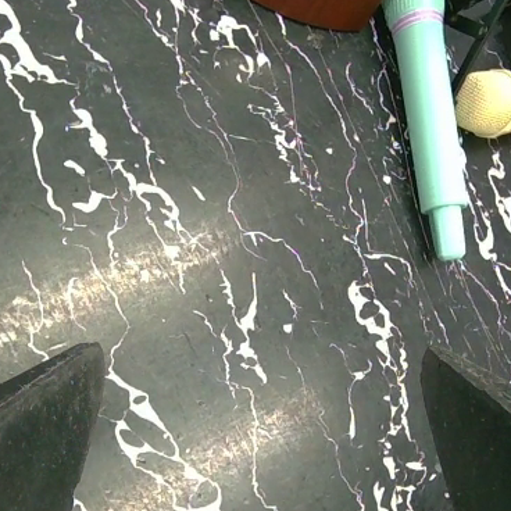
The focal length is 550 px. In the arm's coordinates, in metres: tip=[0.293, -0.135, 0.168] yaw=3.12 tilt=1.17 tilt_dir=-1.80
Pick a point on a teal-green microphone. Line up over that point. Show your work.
Teal-green microphone: at (413, 3)
Spot straight below the gripper: (132, 389)
Gap right in the picture ~ 0.166 m
Gap up in the picture ~ 0.271 m
Picture right, in the arm's axes = (cos(yaw), sin(yaw)) = (cos(3.12), sin(3.12)) = (-1.000, 0.022)
Picture up, in the arm's axes = (-sin(yaw), cos(yaw)) = (-0.022, -1.000)
Move = gap right * picture right + gap up * picture up = 0.166 * (-1.000, 0.022) + 0.271 * (-0.022, -1.000) = (-0.172, -0.267) m
Target = tip + move = (0.293, -0.135) + (-0.172, -0.267) = (0.121, -0.402) m
Length of the move = sqrt((-0.172)**2 + (-0.267)**2) = 0.318 m
Lined up before moving (within 0.02 m)? 0.318 >= 0.02, so no
